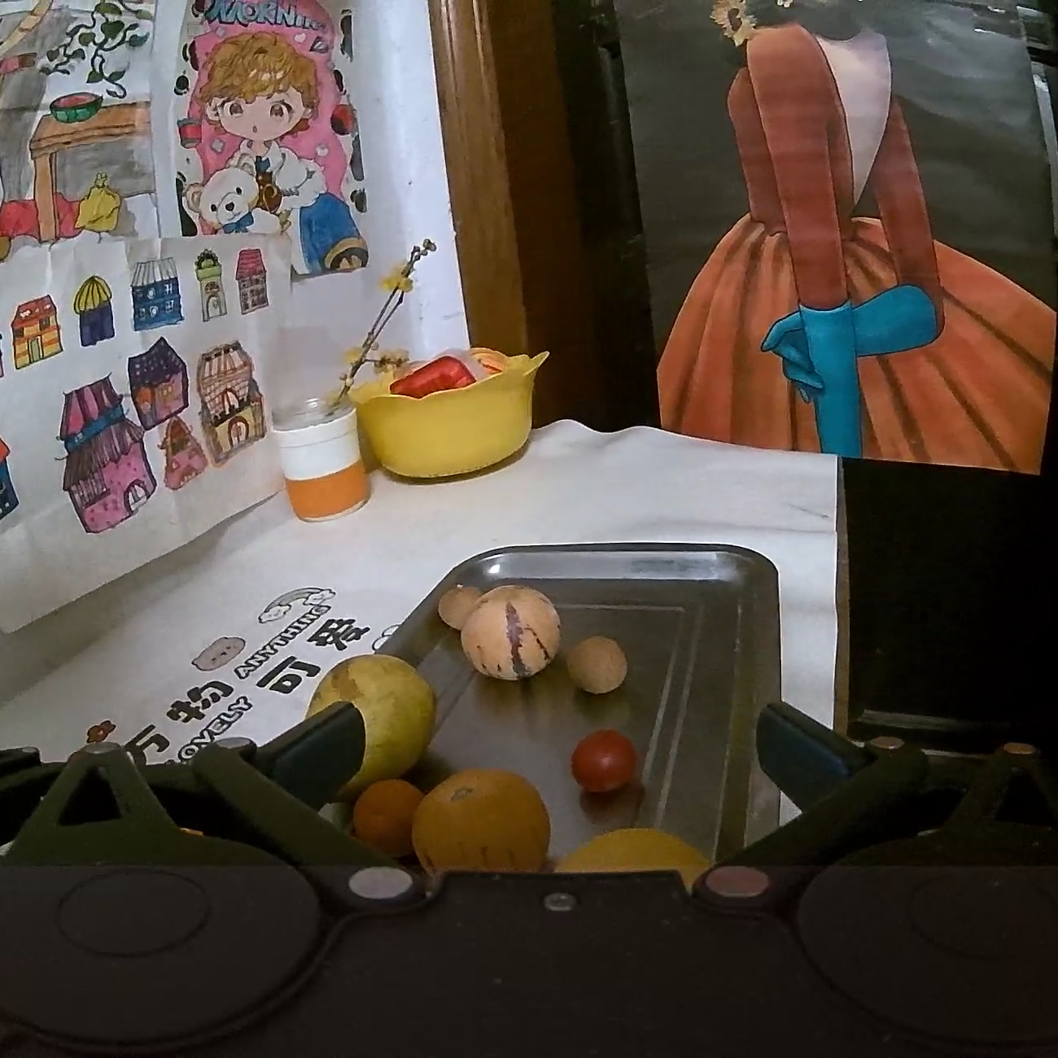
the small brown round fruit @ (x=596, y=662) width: 1.0 inches
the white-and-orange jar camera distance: 19.5 inches
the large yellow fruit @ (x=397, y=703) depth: 8.9 inches
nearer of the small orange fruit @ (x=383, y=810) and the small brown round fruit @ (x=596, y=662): the small orange fruit
